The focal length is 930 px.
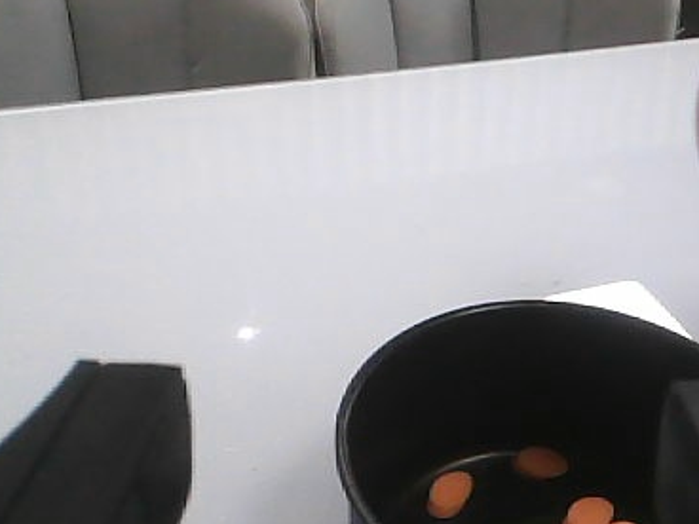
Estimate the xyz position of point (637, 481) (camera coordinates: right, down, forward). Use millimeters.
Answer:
(131, 100, 420)

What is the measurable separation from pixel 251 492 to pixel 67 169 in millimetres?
379

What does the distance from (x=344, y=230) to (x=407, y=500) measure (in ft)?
0.85

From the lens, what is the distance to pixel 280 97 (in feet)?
2.78

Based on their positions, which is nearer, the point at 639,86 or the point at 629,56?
the point at 639,86

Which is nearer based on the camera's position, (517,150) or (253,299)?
(253,299)

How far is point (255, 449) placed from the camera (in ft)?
1.54

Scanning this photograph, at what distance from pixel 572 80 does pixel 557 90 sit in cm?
2.9

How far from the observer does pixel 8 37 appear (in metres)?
1.05

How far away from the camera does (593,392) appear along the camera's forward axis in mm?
420

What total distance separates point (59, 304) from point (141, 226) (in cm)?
9.5

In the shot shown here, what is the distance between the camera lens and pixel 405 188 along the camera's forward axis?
70.1cm

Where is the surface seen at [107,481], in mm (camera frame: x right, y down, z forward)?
(-21, 19, 86)

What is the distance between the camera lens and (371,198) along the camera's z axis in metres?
0.69

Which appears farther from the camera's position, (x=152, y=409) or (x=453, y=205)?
(x=453, y=205)

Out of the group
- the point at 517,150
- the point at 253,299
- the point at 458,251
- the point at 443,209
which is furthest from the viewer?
the point at 517,150

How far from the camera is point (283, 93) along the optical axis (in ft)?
2.81

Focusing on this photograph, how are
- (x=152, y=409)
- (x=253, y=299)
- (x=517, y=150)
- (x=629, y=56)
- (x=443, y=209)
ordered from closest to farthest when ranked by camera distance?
(x=152, y=409), (x=253, y=299), (x=443, y=209), (x=517, y=150), (x=629, y=56)

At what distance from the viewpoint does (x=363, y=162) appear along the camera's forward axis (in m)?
0.74

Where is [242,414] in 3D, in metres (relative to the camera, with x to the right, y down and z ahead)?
(-0.054, 0.078, 0.490)

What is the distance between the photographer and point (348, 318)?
56.2cm

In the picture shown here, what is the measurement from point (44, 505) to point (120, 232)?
58.7 centimetres

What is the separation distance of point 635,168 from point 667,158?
0.03 meters
